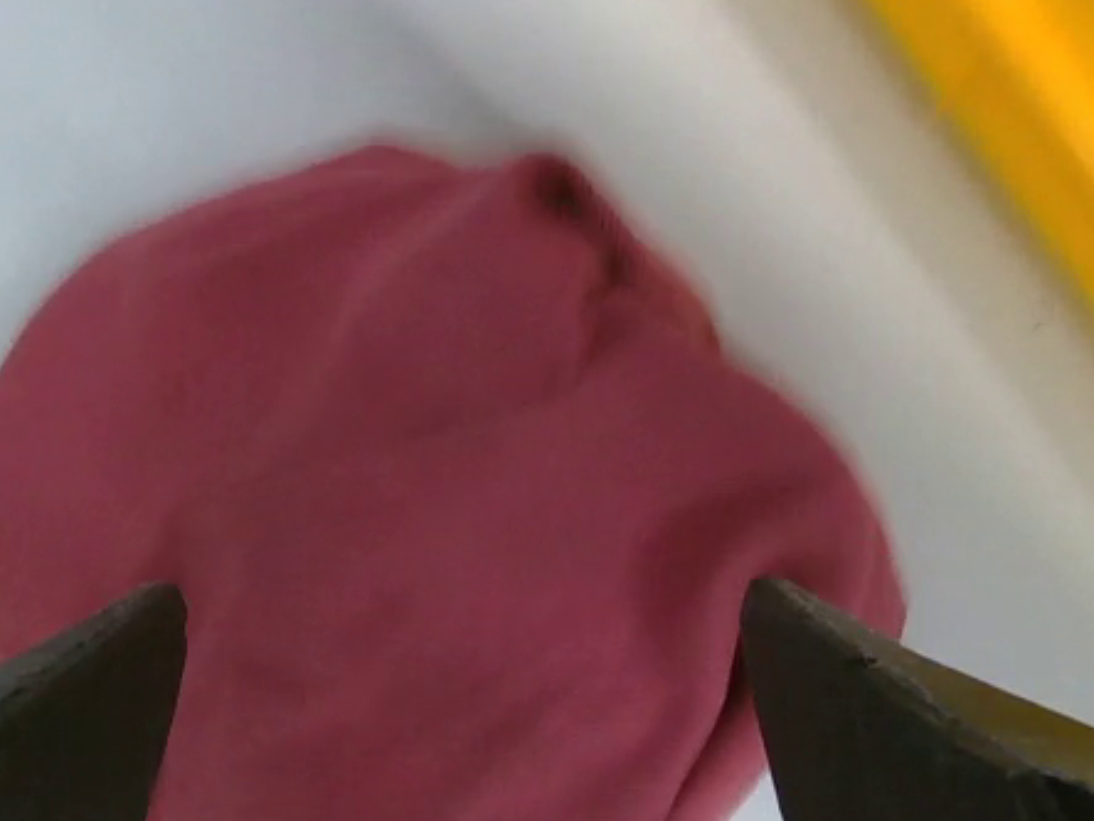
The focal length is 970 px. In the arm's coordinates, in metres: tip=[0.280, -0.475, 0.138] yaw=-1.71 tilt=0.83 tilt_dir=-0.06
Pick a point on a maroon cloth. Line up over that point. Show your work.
Maroon cloth: at (444, 457)
Where the gripper would land: (486, 557)
Error right in the image ≈ -0.010 m
Error up in the image ≈ 0.021 m
Image right, in the arm's axes = (cos(yaw), sin(yaw)) = (cos(-1.71), sin(-1.71)) = (-0.139, -0.990)
Image up, in the arm's axes = (-sin(yaw), cos(yaw)) = (0.990, -0.139)
Move = error right * image right + error up * image up = -0.010 * (-0.139, -0.990) + 0.021 * (0.990, -0.139) = (0.022, 0.007) m
Goal = tip + move = (0.280, -0.475) + (0.022, 0.007) = (0.302, -0.468) m
Distance to move = sqrt(0.022^2 + 0.007^2) = 0.023 m
Lined up to begin with (within 0.02 m)? 0.023 >= 0.02, so no
